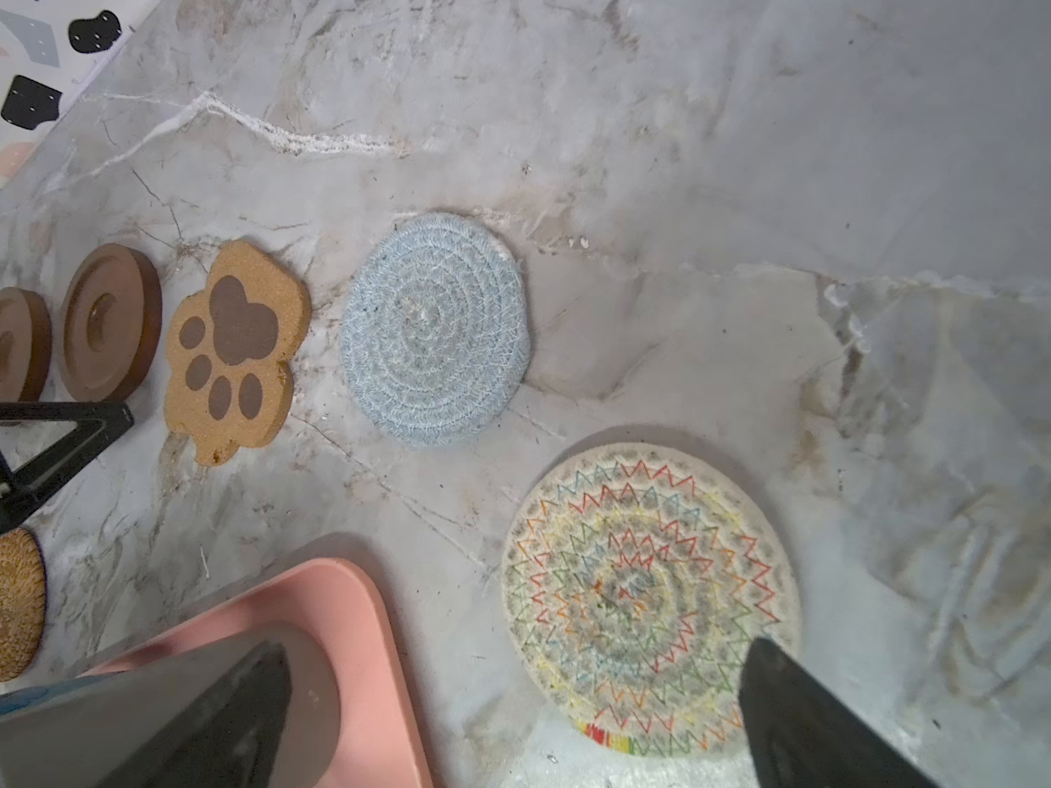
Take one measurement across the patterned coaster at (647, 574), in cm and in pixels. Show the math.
Physical span ≈ 10.3 cm
Opposite edges: (577, 725), (718, 473)
Span in pixels = √((718 - 577)² + (725 - 473)²) = 289 px
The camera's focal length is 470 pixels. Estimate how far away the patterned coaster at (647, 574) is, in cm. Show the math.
Distance from the camera = focal length × physical span / span in pixels = 470 × 10.3 / 289 = 16.8 cm
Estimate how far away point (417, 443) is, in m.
0.224
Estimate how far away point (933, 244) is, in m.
0.152
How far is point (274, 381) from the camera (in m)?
0.260
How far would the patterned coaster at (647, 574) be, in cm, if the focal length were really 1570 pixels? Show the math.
Distance from the camera = focal length × physical span / span in pixels = 1570 × 10.3 / 289 = 56.0 cm
